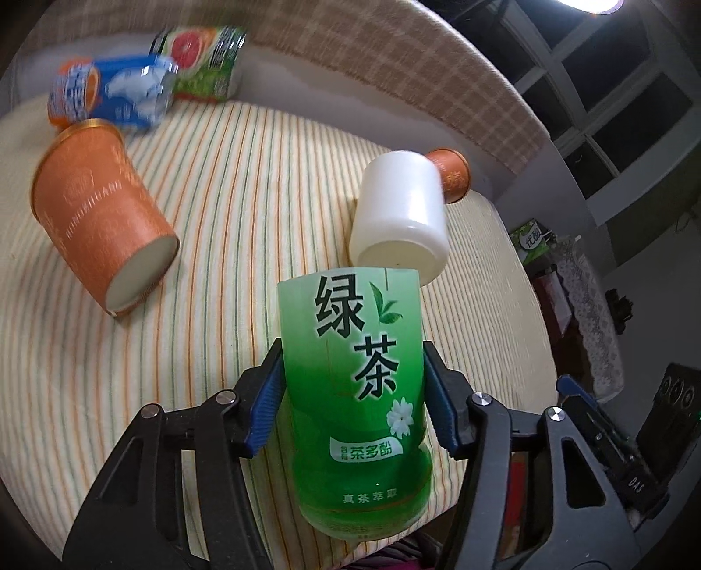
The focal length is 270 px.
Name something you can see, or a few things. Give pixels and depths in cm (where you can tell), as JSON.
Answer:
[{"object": "green tea cup", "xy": [357, 386], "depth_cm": 8.4}, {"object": "white cup", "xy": [401, 211], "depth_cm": 16.4}, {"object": "larger orange cup", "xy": [99, 211]}, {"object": "small orange cup", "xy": [451, 173], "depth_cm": 26.5}]

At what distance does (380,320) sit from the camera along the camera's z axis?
0.290ft

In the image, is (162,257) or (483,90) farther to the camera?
(483,90)

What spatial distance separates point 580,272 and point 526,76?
1027 mm

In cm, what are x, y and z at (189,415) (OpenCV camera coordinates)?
(-5.6, 4.8, 7.2)

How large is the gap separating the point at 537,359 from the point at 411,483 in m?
0.34

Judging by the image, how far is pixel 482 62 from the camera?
0.25 metres

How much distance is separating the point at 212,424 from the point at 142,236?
0.253 ft

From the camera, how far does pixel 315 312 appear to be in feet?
0.30

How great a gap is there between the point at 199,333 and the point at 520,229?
867 millimetres

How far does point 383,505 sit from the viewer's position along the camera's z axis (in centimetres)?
7.4

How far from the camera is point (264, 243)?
0.17 m

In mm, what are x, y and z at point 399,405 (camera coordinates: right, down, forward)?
(17, 45, 86)

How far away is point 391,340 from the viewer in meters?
0.09

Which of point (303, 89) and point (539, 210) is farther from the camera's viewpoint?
point (539, 210)

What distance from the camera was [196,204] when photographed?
0.16 metres

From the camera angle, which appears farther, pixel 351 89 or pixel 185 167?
pixel 351 89

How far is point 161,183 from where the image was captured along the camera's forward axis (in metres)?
0.15
